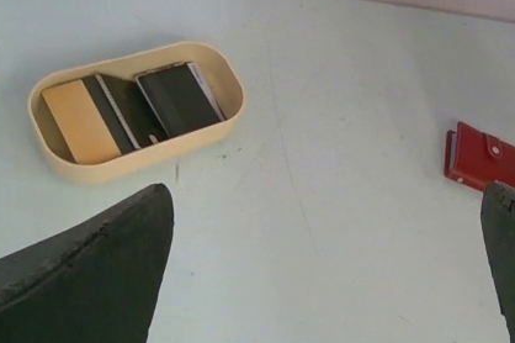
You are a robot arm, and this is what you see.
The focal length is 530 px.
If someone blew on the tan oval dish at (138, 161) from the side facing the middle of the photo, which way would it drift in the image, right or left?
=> left
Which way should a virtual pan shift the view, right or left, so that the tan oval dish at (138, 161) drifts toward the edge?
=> right
